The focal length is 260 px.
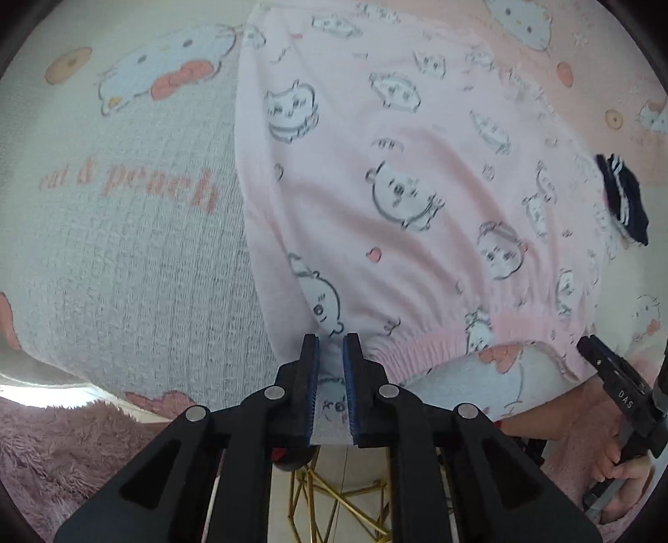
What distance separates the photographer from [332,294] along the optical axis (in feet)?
0.421

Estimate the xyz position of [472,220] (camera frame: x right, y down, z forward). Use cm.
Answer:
(8.7, -3.4, 13.7)

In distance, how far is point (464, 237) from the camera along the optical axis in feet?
0.440

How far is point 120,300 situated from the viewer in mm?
116

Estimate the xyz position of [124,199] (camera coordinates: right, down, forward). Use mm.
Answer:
(-133, -50, 122)

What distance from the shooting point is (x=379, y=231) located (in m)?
0.131

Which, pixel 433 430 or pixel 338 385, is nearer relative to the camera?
pixel 433 430

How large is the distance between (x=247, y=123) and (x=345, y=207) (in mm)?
86

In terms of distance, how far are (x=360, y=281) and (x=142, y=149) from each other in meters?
0.171

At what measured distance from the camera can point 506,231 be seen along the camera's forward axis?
14.1 cm

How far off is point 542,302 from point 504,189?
8.8 centimetres

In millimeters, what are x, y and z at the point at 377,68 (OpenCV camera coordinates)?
(38, -165, 152)

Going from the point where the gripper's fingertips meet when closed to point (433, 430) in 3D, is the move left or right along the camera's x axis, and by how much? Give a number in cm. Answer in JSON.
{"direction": "right", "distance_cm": 3.2}

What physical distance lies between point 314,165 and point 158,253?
4.02 inches

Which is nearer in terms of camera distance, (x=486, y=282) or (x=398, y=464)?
(x=398, y=464)

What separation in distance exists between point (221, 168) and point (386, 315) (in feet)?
0.414

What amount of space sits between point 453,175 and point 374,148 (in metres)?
0.053

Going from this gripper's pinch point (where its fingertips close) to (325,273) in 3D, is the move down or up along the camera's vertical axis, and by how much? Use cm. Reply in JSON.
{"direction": "up", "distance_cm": 3.6}

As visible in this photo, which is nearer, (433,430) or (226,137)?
(433,430)

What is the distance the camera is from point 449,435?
0.203 feet

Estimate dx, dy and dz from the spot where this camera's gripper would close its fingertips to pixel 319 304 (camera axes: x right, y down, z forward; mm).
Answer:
(-5, -21, -3)

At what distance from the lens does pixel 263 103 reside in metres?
0.139

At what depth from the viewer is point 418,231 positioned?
0.432 feet

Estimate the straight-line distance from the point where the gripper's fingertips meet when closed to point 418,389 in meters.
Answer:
0.060

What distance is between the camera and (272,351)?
12.7 centimetres
